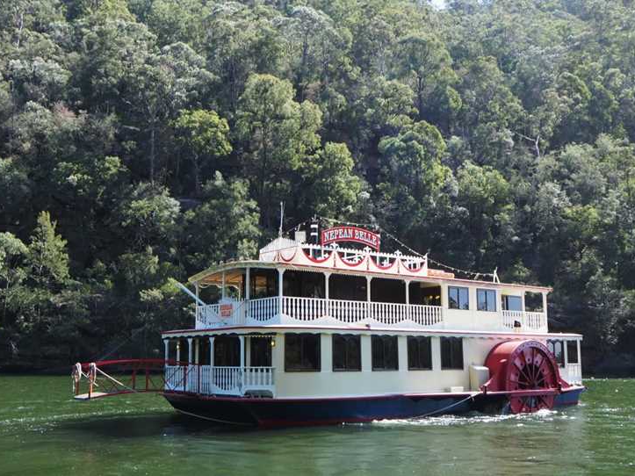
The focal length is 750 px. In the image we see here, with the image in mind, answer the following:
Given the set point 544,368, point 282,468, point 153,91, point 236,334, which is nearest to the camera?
point 282,468

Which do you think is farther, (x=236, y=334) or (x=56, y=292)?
(x=56, y=292)

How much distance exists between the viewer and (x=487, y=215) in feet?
189

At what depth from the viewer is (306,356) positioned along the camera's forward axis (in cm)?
2033

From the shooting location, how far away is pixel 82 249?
53626 mm

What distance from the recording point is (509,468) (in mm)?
14610

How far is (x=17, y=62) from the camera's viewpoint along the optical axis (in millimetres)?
59763

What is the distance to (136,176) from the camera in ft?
190

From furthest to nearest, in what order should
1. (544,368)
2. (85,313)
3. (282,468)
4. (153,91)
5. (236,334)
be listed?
(153,91), (85,313), (544,368), (236,334), (282,468)

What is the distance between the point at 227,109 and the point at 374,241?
3974 cm

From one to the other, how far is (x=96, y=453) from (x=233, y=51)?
167ft

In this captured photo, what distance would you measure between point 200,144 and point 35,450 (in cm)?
3949

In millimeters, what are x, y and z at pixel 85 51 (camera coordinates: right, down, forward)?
(-20087, -16173, 65177)

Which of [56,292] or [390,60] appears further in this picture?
[390,60]

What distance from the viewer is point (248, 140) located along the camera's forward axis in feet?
191

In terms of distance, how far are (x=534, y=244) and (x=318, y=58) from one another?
2806cm

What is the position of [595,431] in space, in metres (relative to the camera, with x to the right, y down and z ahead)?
(7.35, 5.13, 19.72)

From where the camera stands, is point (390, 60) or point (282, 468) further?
point (390, 60)

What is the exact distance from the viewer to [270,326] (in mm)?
19348

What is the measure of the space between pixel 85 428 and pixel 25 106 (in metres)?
43.4

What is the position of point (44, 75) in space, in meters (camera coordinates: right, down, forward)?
(-21.60, -12.89, 59.54)

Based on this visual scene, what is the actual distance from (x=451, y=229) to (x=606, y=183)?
13.9 meters

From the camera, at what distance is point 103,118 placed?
5712 cm
